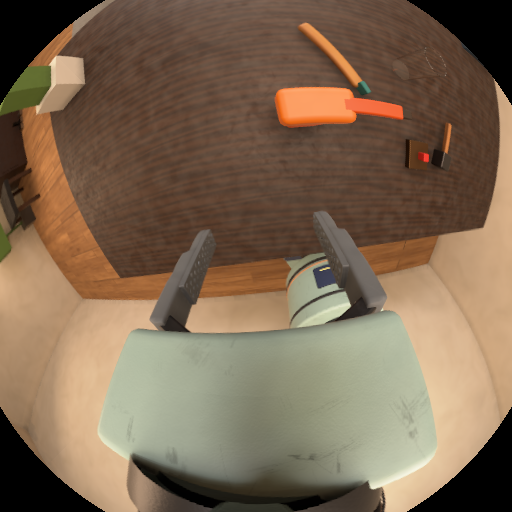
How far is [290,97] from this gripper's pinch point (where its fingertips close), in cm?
24.6

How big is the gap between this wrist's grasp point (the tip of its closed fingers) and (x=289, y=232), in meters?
0.410

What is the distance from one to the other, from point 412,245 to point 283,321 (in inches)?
63.16

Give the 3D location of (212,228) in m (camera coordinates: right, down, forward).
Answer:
(-0.132, -0.084, 0.530)

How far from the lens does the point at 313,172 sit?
1.358 feet

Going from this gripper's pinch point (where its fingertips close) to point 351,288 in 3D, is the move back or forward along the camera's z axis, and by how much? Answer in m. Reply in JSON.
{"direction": "back", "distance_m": 0.060}

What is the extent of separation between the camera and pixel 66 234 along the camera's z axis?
4.820ft

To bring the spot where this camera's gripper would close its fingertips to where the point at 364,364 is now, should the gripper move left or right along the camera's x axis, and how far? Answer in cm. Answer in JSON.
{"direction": "right", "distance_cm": 1.8}

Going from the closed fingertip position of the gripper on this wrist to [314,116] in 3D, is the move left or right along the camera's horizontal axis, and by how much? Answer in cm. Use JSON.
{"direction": "right", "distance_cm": 9.1}

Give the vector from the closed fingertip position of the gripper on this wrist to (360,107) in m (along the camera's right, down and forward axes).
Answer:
(0.175, -0.234, 0.061)

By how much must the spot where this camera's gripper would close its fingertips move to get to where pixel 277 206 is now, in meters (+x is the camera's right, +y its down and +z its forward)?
(0.055, -0.116, 0.347)

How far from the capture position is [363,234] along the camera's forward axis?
51.6 cm

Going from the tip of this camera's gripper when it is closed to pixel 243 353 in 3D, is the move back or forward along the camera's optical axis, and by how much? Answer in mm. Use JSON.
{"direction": "back", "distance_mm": 96}

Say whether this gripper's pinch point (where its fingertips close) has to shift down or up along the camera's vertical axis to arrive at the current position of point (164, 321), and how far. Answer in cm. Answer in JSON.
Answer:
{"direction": "down", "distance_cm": 5.0}

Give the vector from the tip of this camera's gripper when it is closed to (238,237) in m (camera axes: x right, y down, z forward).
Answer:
(-0.059, -0.036, 0.413)

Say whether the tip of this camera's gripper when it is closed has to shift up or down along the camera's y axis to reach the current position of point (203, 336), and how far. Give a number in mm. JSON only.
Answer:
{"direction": "down", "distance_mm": 43}

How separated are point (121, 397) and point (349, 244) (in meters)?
0.112

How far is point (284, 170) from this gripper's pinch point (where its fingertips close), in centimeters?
35.2

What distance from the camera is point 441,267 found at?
1282 millimetres
